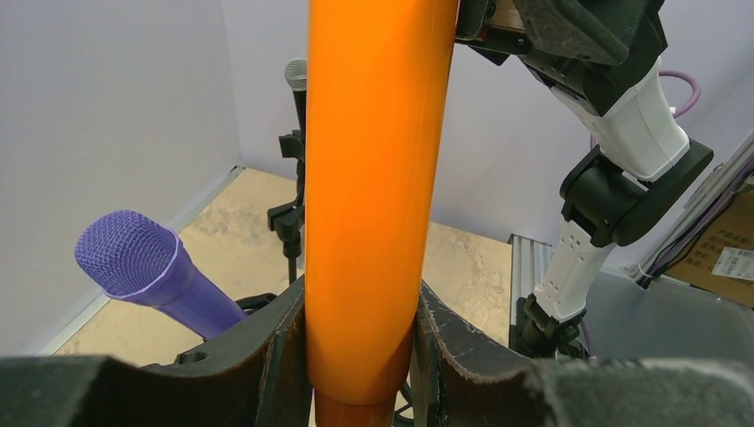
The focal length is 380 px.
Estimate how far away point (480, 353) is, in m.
0.07
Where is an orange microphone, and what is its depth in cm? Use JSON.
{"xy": [381, 40], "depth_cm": 7.9}
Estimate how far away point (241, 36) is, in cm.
82.3
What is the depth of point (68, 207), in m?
0.59
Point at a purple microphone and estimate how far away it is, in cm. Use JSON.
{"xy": [132, 255], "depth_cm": 20.7}
